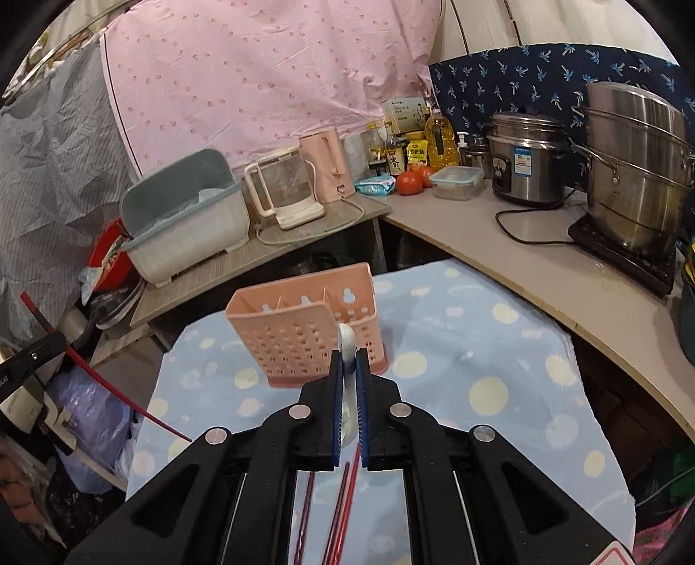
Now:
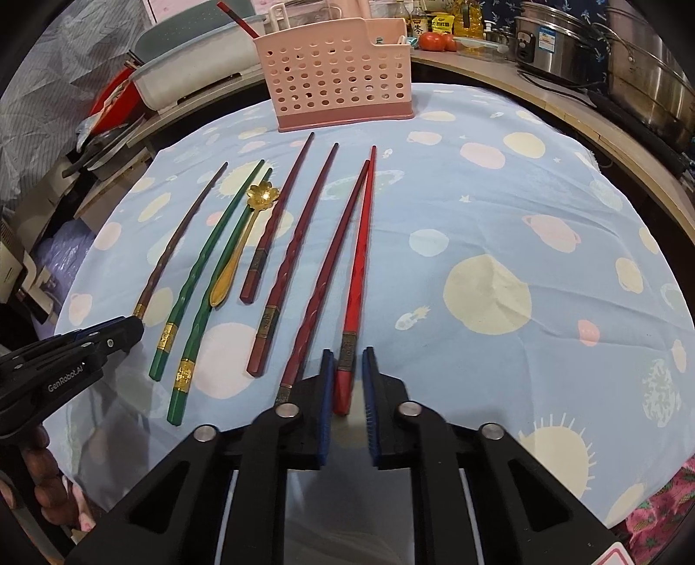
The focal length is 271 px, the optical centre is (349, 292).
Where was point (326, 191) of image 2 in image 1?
[315, 495]
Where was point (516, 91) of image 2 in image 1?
[492, 273]
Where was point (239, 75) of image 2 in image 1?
[225, 252]
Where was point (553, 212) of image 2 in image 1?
hidden
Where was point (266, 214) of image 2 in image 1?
hidden
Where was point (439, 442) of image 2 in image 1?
on the gripper
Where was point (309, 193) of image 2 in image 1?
[302, 494]
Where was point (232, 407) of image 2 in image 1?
out of view
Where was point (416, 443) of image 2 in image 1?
on the gripper
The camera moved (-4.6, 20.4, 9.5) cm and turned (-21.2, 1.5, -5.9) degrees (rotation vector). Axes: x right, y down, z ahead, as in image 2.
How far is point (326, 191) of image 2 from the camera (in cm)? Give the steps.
In image 1: (315, 495)
Lens distortion: too large to triangulate
Estimated depth ≈ 20.9 cm
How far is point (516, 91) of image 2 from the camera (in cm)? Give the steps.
In image 1: (492, 273)
Lens distortion: too large to triangulate
Estimated depth ≈ 32.0 cm
